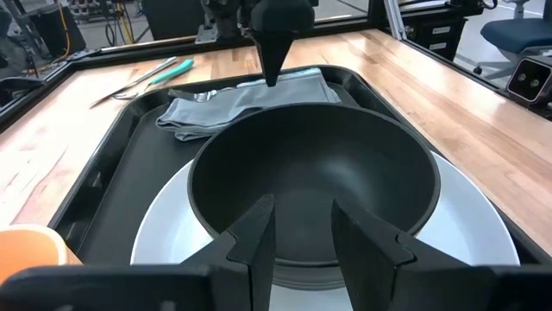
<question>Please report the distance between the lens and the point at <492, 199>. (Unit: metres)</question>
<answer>Roughly 0.240 m.</answer>
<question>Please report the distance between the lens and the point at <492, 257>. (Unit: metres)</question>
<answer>Roughly 0.175 m.</answer>
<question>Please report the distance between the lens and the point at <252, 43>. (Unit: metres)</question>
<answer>Roughly 0.661 m.</answer>
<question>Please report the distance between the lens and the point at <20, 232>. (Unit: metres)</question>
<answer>Roughly 0.147 m.</answer>
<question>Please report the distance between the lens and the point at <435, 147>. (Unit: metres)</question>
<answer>Roughly 0.304 m.</answer>
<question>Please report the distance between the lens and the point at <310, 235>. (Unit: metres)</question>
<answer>Roughly 0.200 m.</answer>
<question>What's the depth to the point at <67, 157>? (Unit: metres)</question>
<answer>Somewhere near 0.356 m.</answer>
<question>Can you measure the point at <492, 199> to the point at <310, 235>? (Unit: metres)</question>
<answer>About 0.169 m, straight-line.</answer>
